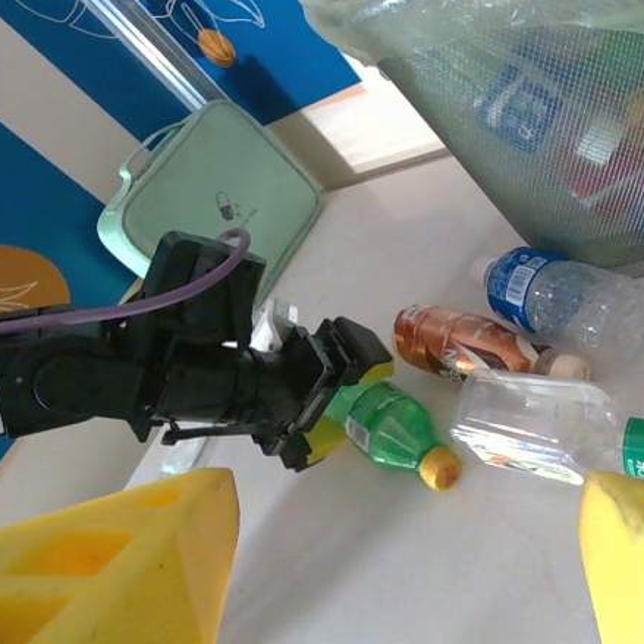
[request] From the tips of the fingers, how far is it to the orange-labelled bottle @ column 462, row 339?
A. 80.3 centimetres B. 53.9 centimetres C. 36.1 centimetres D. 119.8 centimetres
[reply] C
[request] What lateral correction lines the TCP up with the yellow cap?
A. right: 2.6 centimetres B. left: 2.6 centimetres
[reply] A
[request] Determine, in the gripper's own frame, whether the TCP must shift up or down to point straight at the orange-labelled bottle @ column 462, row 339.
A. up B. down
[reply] B
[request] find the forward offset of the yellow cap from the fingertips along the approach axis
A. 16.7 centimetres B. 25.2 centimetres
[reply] B
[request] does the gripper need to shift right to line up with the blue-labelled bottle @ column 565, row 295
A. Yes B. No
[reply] A
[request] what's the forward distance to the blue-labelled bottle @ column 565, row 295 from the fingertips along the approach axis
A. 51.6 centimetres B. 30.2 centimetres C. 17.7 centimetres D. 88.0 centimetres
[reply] B
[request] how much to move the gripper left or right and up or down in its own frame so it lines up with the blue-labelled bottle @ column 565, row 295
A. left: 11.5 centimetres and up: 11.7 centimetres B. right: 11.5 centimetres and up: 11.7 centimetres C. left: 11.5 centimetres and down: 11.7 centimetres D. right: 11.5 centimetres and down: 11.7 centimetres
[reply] D
